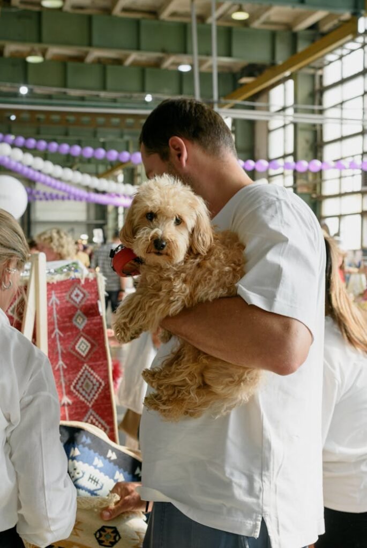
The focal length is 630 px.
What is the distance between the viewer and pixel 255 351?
4.77ft

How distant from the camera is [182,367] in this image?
1686 mm

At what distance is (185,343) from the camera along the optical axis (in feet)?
5.64

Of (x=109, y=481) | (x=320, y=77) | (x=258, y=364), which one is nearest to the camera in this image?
(x=258, y=364)

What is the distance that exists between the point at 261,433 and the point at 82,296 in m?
2.14

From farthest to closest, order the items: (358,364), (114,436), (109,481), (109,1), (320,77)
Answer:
(320,77)
(109,1)
(114,436)
(109,481)
(358,364)

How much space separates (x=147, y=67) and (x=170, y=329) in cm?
1547

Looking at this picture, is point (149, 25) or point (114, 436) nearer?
point (114, 436)

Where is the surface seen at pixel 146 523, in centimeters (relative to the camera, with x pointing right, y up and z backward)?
(-14, -98, -248)

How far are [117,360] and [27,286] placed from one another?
18.9ft

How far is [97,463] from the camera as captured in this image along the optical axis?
9.23ft

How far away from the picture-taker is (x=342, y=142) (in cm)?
1753

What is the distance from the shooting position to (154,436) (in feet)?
5.53

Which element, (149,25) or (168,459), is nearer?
(168,459)

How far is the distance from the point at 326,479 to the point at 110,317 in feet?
37.6

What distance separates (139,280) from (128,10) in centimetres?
1133

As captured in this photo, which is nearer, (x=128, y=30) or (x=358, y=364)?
(x=358, y=364)

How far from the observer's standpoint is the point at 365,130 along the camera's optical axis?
1630 centimetres

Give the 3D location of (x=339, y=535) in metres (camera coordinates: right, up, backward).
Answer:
(0.58, -0.97, -2.34)

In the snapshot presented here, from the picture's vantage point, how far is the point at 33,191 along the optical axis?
27.7 metres

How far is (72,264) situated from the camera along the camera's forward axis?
3.66 metres

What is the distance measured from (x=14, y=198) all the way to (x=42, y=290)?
7.10ft

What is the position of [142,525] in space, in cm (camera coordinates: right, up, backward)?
(-16, -97, -244)
